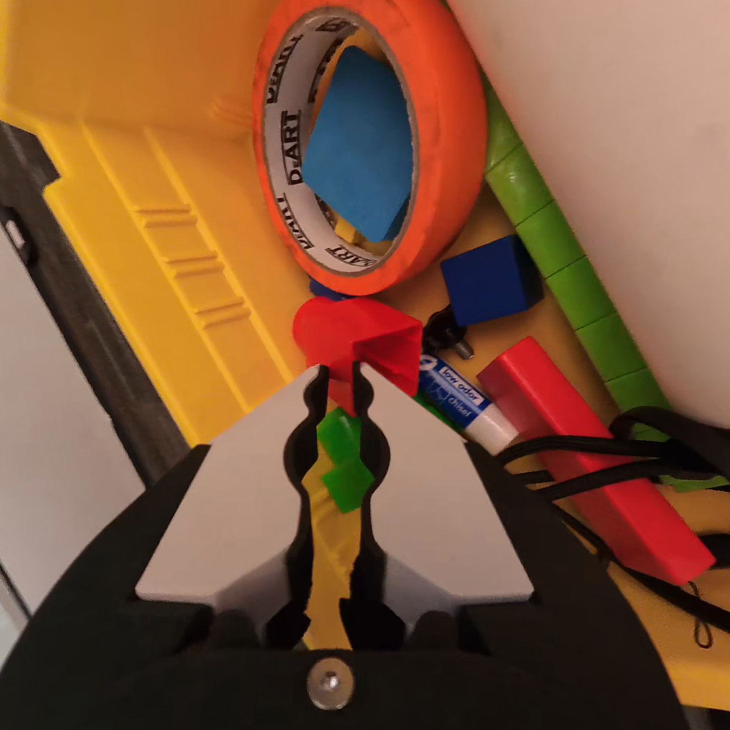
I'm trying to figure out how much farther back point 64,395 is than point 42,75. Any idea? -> 1.973 metres.
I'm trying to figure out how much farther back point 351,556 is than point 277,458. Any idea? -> 0.074 metres.
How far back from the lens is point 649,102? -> 0.078 metres.
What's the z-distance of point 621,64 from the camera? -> 0.079 metres.
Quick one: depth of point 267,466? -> 0.086 metres.
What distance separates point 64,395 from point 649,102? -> 2.677 metres.
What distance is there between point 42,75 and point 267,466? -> 0.161 metres.
